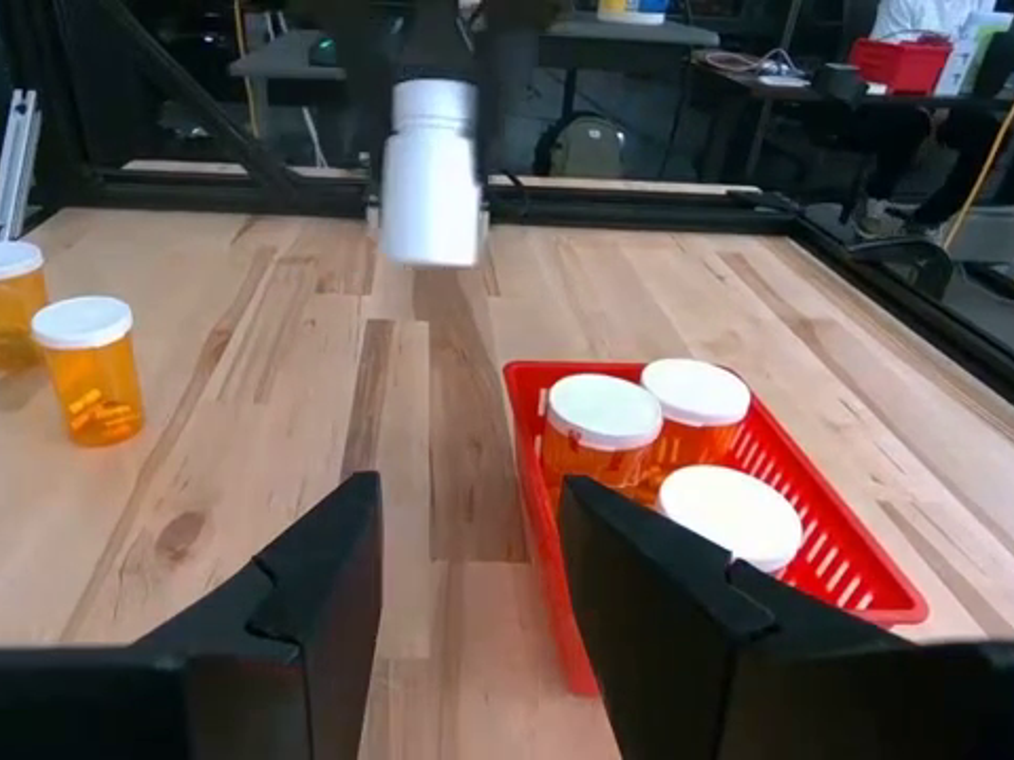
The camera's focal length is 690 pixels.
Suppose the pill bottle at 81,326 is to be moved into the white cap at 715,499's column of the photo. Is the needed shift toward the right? yes
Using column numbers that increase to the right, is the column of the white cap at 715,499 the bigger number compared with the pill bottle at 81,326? yes
